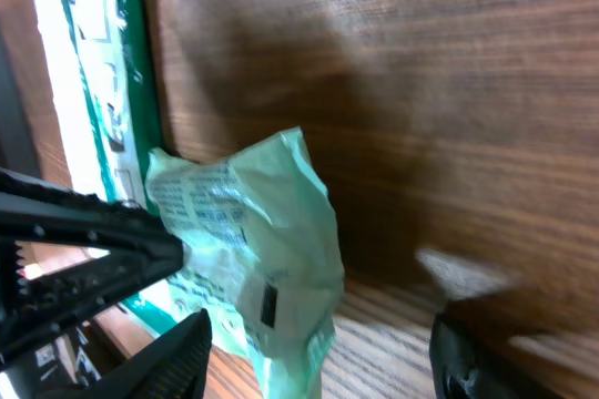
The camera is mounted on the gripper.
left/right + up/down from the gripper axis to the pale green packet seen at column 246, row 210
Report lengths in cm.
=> 1.9cm left, then 3.0cm up
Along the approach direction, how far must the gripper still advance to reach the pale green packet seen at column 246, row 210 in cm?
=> 1.0cm
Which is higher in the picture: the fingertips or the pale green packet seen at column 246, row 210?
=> the pale green packet seen at column 246, row 210
